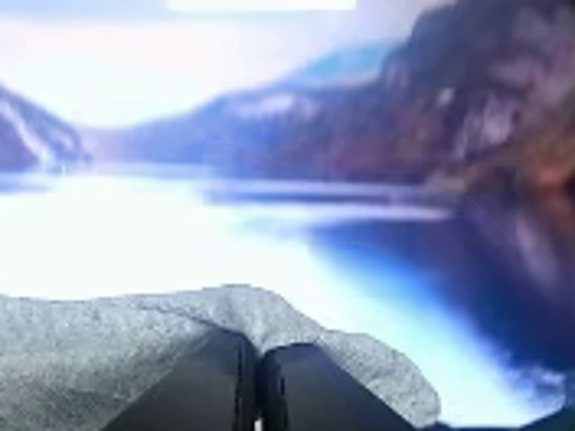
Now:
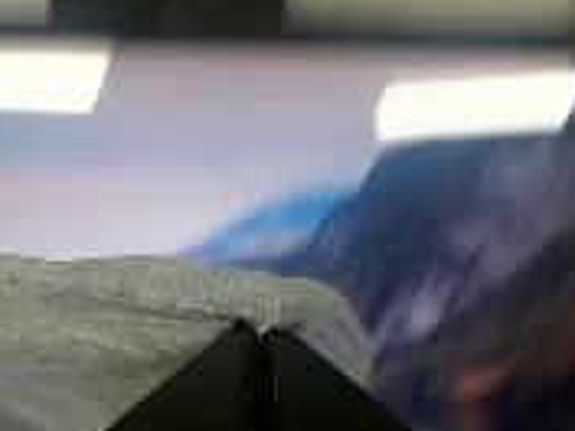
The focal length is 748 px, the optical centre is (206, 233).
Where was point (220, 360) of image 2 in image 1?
on the gripper
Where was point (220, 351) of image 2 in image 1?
on the gripper
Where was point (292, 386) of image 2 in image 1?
on the gripper
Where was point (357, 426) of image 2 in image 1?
on the gripper
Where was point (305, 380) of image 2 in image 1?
on the gripper
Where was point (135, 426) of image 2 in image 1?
on the gripper
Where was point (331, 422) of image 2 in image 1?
on the gripper
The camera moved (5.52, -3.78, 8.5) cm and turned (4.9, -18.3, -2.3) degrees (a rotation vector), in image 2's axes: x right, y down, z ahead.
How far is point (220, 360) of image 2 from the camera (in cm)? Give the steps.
In image 1: it moves with the camera, so can't triangulate
Estimated depth ≈ 14.2 cm
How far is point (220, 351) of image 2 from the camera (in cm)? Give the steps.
In image 1: it moves with the camera, so can't triangulate
Estimated depth ≈ 14.3 cm
